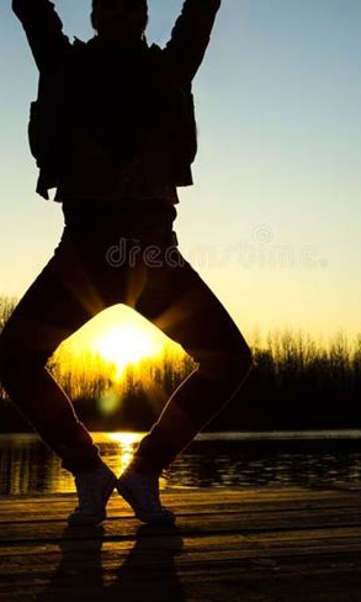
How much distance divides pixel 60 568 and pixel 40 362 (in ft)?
2.79

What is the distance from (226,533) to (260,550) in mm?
333

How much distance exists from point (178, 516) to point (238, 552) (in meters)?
0.79

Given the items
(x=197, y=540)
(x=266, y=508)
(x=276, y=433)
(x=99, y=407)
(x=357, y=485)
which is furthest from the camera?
(x=276, y=433)

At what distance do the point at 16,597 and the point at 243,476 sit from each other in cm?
2069

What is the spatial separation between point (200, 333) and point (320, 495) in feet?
4.53

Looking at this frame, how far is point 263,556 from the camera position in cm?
232

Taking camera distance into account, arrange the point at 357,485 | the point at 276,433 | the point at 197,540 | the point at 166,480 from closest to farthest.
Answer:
the point at 197,540 → the point at 357,485 → the point at 166,480 → the point at 276,433

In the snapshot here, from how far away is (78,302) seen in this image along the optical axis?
9.30 ft

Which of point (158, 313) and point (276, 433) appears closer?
point (158, 313)

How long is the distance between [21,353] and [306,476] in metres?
19.5

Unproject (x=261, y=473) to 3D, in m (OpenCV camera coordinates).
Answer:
(2.24, 4.72, 23.64)

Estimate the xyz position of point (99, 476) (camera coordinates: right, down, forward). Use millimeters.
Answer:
(-280, 605, 2994)

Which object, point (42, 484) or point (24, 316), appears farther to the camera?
point (42, 484)

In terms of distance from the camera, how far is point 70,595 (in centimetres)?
189

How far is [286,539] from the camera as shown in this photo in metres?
2.61

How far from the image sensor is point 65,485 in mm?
20759

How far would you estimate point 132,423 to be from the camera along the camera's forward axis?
56.1m

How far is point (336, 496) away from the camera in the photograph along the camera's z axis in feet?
12.4

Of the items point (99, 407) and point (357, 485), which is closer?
point (357, 485)

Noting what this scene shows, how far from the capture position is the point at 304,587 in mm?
1952

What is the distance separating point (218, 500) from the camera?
143 inches

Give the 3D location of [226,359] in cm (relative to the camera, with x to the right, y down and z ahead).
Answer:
(15, 19, 285)
